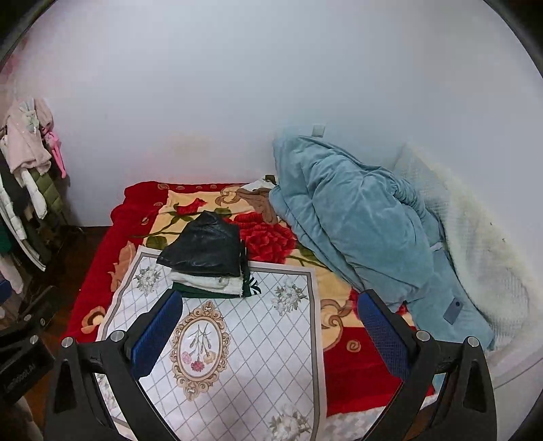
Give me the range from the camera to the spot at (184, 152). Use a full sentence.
The spot at (184, 152) appears at a camera distance of 1.185 m.
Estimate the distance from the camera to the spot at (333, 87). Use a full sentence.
The camera sees the spot at (333, 87) at a depth of 0.977 m.
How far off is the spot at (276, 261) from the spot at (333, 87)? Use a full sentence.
In the real scene, the spot at (333, 87) and the spot at (276, 261) are separated by 1.031 m, point to point.
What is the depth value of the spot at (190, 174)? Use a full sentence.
From the viewpoint of this photo, the spot at (190, 174) is 1.295 m away.
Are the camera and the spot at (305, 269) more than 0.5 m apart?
Yes
